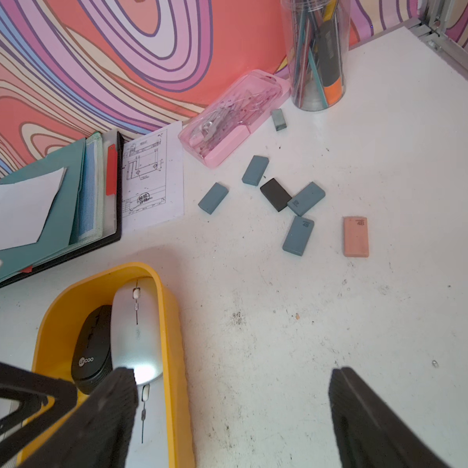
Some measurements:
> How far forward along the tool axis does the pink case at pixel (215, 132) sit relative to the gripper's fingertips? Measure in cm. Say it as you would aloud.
Forty-two centimetres.
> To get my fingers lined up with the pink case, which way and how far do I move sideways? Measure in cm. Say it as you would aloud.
Left: four centimetres.
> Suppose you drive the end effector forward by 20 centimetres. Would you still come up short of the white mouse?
No.
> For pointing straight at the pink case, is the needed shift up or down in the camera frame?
Up.
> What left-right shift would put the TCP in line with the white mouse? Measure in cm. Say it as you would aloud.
Left: twelve centimetres.
